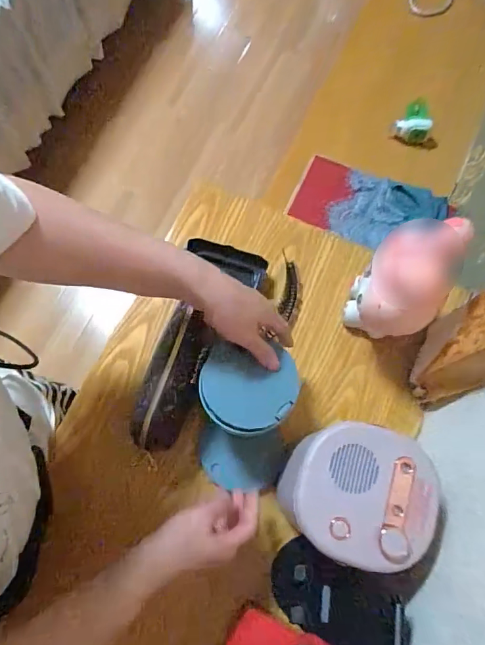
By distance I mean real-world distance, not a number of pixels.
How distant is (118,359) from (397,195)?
22.18 inches

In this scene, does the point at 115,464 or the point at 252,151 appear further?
the point at 252,151

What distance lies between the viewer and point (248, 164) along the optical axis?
5.473ft

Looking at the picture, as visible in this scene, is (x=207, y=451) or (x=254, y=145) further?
(x=254, y=145)

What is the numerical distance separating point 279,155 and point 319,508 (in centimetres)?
150.5

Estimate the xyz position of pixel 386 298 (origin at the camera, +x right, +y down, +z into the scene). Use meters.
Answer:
(0.147, -0.024, 0.462)

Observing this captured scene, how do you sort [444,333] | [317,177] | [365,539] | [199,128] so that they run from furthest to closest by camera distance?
[199,128] → [317,177] → [444,333] → [365,539]

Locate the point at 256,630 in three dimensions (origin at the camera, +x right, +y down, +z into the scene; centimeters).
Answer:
(1.5, 32.8, 44.2)

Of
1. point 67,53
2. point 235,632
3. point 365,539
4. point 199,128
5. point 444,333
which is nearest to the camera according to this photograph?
point 365,539

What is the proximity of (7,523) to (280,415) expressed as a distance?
10.44 inches

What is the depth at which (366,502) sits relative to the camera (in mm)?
369

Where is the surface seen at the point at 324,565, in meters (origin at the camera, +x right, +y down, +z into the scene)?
(0.089, 0.263, 0.459)

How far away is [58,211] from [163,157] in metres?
1.400

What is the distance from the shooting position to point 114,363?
0.551m

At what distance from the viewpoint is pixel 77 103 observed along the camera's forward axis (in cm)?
156.8

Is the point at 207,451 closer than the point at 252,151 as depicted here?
Yes

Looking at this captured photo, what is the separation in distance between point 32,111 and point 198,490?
5.111 ft

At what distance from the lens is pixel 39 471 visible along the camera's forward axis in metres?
0.471

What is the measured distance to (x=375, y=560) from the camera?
35.2 centimetres

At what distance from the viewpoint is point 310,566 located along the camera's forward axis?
18.11 inches

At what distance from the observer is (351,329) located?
0.577 meters

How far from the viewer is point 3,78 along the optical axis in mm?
1455

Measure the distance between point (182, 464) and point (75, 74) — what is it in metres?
1.536
